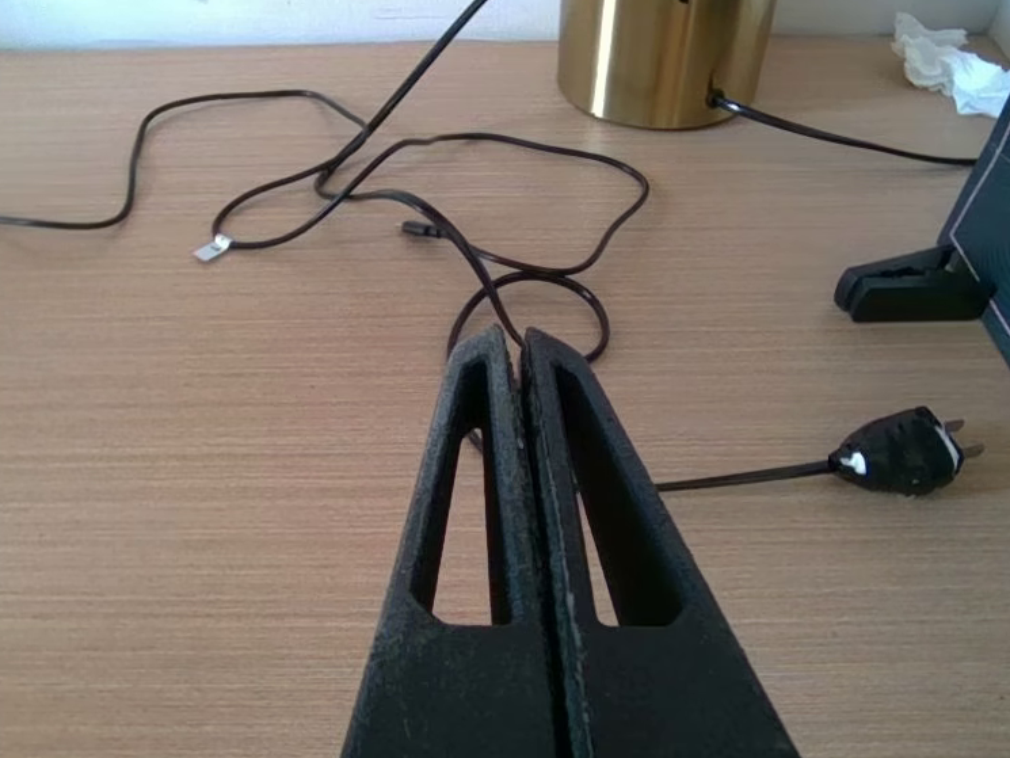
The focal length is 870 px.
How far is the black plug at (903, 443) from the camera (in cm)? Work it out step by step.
Real span ~ 3.1 cm
Endpoints: (894, 416), (920, 495)
Span in pixels = sqrt((920 - 894)**2 + (495 - 416)**2) = 83 px
Distance = focal length * real span / span in pixels = 870 * 3.1 / 83 = 32.5 cm
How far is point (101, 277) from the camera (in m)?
0.418
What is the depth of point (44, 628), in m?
0.294
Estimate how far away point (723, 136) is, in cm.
49.1
